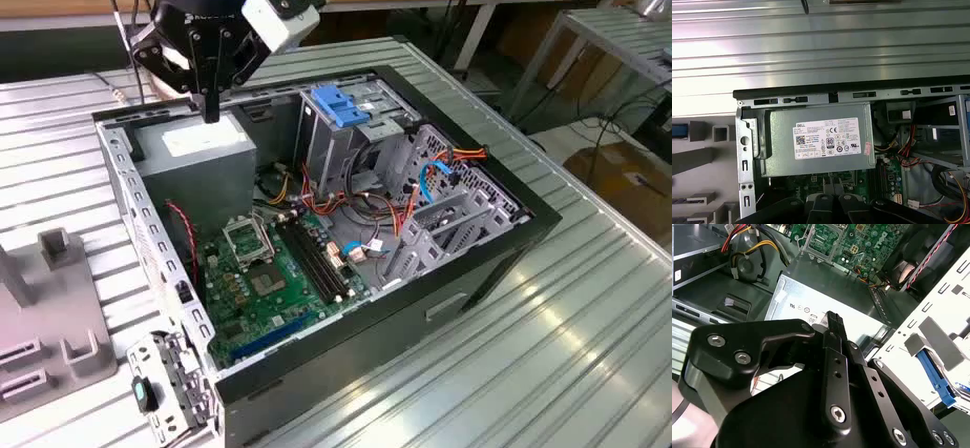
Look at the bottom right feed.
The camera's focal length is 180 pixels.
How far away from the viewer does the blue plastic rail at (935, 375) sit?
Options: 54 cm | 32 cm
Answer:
32 cm
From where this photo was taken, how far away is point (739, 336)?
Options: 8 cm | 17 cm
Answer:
8 cm
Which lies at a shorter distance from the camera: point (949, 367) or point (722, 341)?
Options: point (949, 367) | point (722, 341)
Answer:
point (722, 341)
